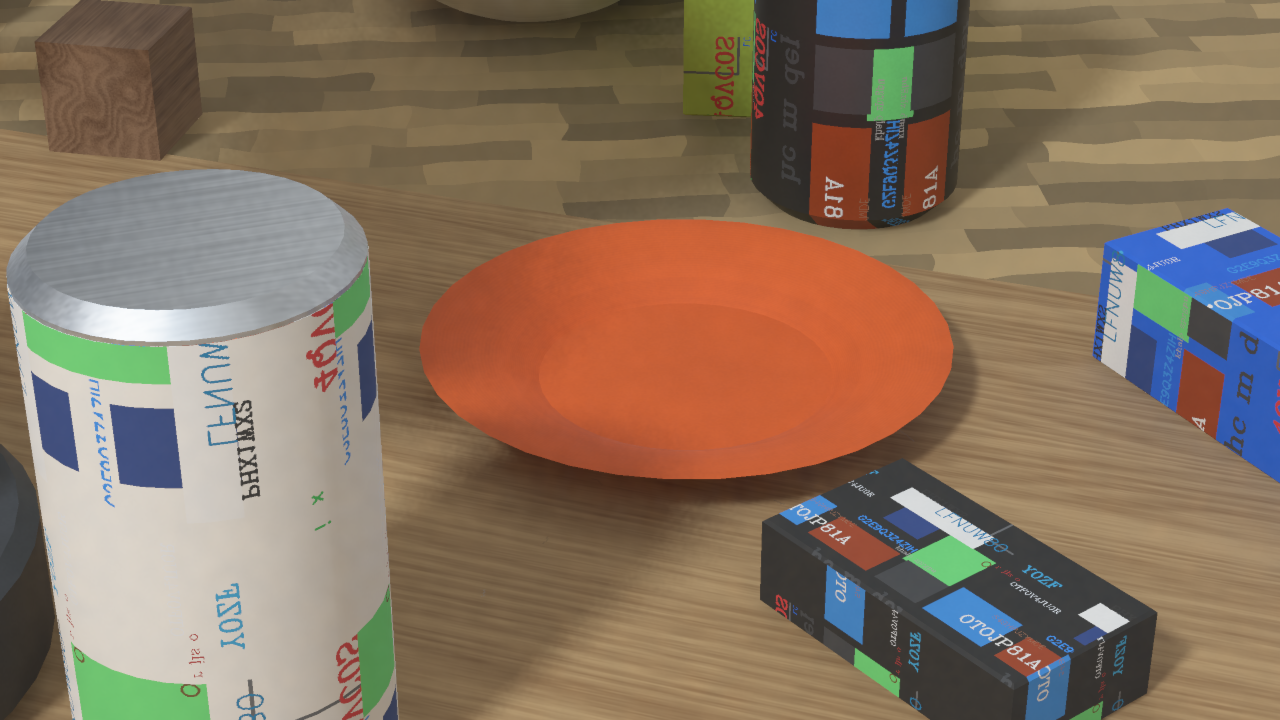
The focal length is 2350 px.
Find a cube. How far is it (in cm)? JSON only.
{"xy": [119, 79], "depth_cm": 74.1}
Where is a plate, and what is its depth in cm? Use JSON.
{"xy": [686, 349], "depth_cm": 63.7}
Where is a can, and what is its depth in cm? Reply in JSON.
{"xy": [208, 449], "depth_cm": 41.9}
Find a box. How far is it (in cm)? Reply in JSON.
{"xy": [954, 603], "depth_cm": 50.2}
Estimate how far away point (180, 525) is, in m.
0.426
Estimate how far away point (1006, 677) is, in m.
0.480
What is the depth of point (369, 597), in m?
0.459
